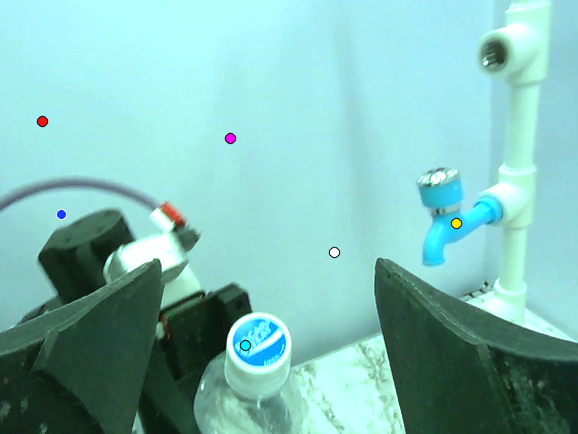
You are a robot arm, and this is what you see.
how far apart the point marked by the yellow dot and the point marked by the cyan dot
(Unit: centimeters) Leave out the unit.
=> 26.5
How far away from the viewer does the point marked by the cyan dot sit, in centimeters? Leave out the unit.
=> 18.0
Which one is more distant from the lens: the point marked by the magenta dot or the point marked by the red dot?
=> point marked by the magenta dot
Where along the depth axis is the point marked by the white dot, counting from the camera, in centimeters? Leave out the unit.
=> 78.5
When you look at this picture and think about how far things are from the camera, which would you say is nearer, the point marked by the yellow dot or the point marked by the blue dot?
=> point marked by the yellow dot
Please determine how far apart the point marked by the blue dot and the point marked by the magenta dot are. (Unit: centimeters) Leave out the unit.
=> 27.7
